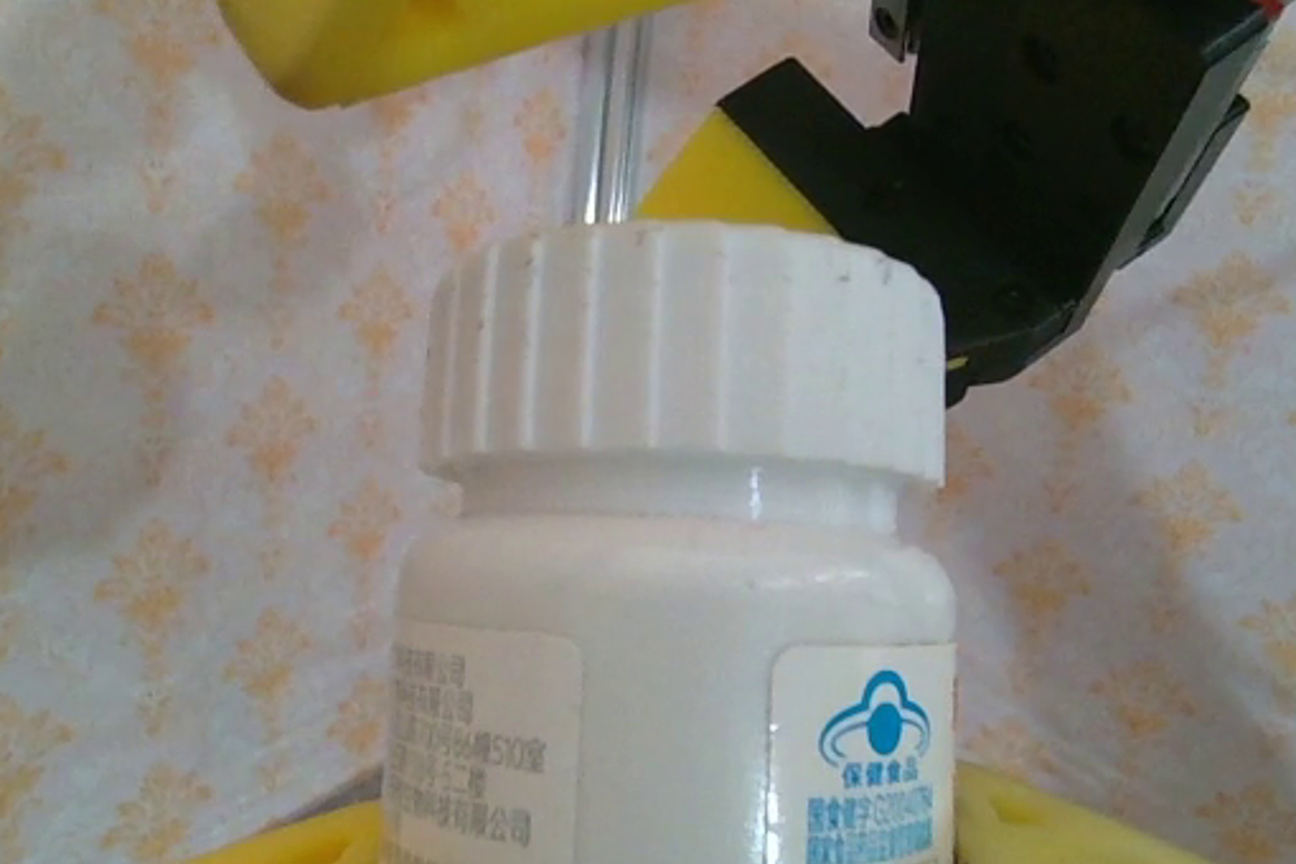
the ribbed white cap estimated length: 38 millimeters
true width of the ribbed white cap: 15 millimeters
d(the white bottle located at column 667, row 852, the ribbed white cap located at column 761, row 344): 31 millimeters
